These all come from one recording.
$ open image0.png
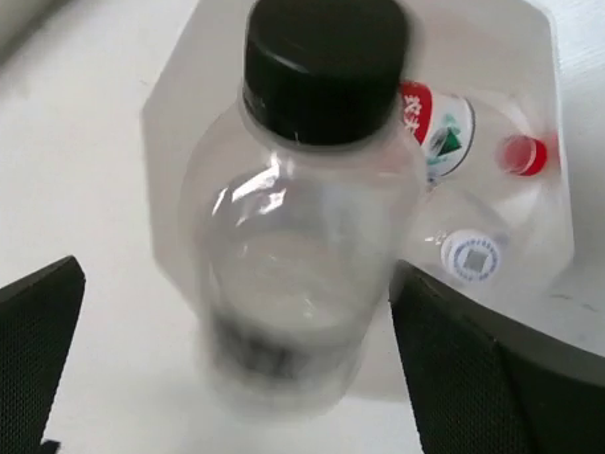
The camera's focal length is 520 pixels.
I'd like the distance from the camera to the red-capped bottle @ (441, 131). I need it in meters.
It's roughly 0.359 meters from the lens.
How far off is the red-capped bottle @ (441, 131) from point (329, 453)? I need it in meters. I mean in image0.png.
It's about 0.389 meters.
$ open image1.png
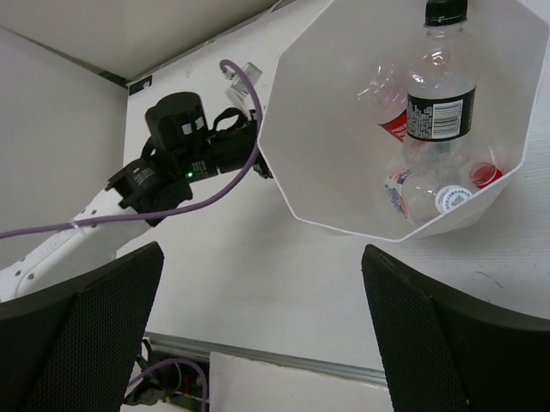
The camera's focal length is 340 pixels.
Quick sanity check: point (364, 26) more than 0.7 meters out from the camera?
no
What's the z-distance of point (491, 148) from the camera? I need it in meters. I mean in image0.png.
The camera is 0.441 meters from point (491, 148).
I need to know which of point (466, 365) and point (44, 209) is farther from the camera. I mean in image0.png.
Point (44, 209), it's more distant.
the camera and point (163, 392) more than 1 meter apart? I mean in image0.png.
no
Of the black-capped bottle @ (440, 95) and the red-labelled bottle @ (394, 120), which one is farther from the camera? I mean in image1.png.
The red-labelled bottle is more distant.
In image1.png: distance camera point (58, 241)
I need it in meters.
That's 0.405 meters.
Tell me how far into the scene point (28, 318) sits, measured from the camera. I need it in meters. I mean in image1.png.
About 0.070 meters.
